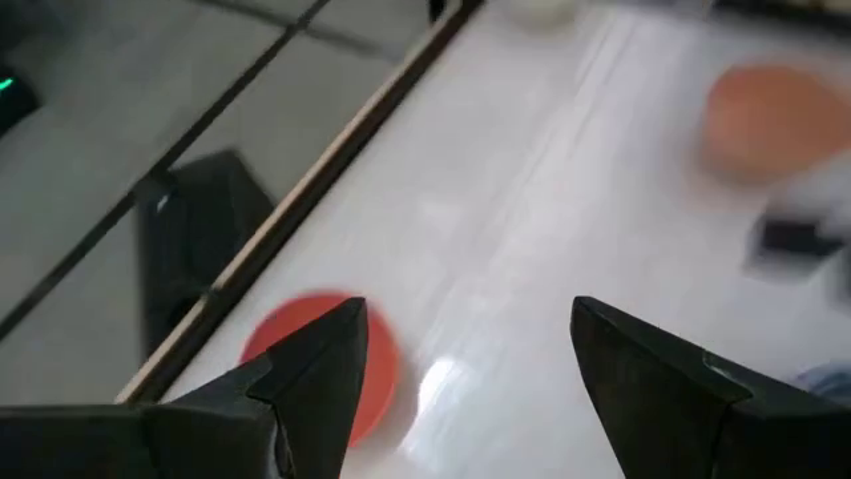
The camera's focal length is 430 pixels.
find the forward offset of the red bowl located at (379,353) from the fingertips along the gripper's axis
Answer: 259 mm
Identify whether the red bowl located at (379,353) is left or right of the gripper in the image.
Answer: Left
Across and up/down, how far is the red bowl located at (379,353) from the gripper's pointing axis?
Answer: 59 mm to the left; 186 mm down
